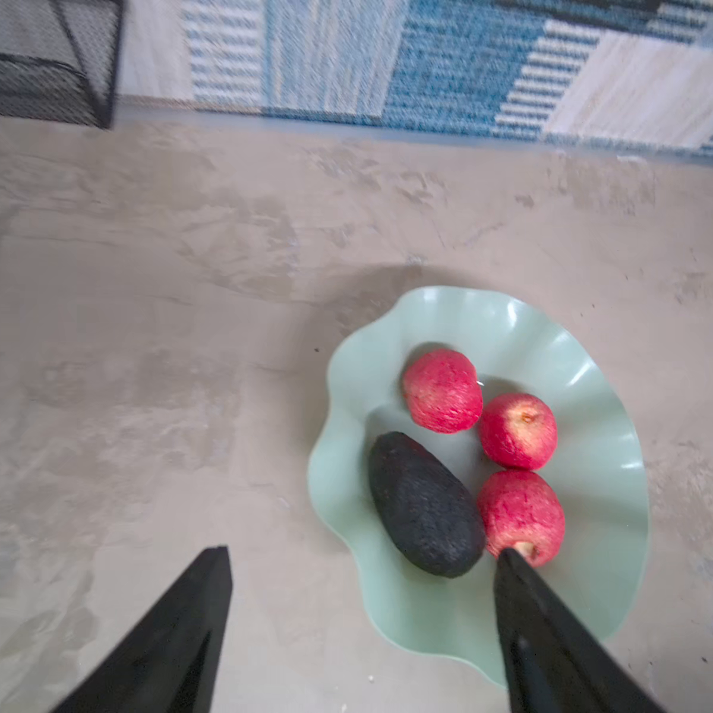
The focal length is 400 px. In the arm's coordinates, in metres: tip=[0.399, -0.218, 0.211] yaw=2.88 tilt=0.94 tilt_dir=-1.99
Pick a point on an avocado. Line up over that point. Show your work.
Avocado: at (426, 506)
Where the gripper would land: (295, 564)
Error right in the image ≈ 0.073 m
Error up in the image ≈ 0.029 m
Image right, in the arm's axes = (cos(yaw), sin(yaw)) = (cos(2.88), sin(2.88)) = (-0.966, 0.259)
Image up, in the arm's axes = (-sin(yaw), cos(yaw)) = (-0.259, -0.966)
Move = error right × image right + error up × image up = 0.073 × (-0.966, 0.259) + 0.029 × (-0.259, -0.966) = (-0.078, -0.009) m
Target = tip + move = (0.399, -0.218) + (-0.078, -0.009) = (0.321, -0.227) m
Distance to move = √((-0.078)² + (-0.009)²) = 0.079 m
Lined up already (within 0.02 m)? 0.079 ≥ 0.02, so no
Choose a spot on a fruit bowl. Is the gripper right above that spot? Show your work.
Fruit bowl: at (434, 615)
Where the gripper would land: (295, 564)
Error right in the image ≈ 0.075 m
Error up in the image ≈ -0.024 m
Image right, in the arm's axes = (cos(yaw), sin(yaw)) = (cos(2.88), sin(2.88)) = (-0.966, 0.259)
Image up, in the arm's axes = (-sin(yaw), cos(yaw)) = (-0.259, -0.966)
Move = error right × image right + error up × image up = 0.075 × (-0.966, 0.259) + (-0.024) × (-0.259, -0.966) = (-0.066, 0.043) m
Target = tip + move = (0.399, -0.218) + (-0.066, 0.043) = (0.333, -0.175) m
Distance to move = √((-0.066)² + 0.043²) = 0.079 m
Lined up (within 0.02 m)? 0.079 ≥ 0.02, so no
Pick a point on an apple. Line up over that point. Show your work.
Apple: at (517, 422)
Where the gripper would land: (295, 564)
Error right in the image ≈ 0.147 m
Error up in the image ≈ 0.082 m
Image right, in the arm's axes = (cos(yaw), sin(yaw)) = (cos(2.88), sin(2.88)) = (-0.966, 0.259)
Image up, in the arm's axes = (-sin(yaw), cos(yaw)) = (-0.259, -0.966)
Move = error right × image right + error up × image up = 0.147 × (-0.966, 0.259) + 0.082 × (-0.259, -0.966) = (-0.163, -0.041) m
Target = tip + move = (0.399, -0.218) + (-0.163, -0.041) = (0.236, -0.259) m
Distance to move = √((-0.163)² + (-0.041)²) = 0.168 m
Lined up already (within 0.02 m)? 0.168 ≥ 0.02, so no
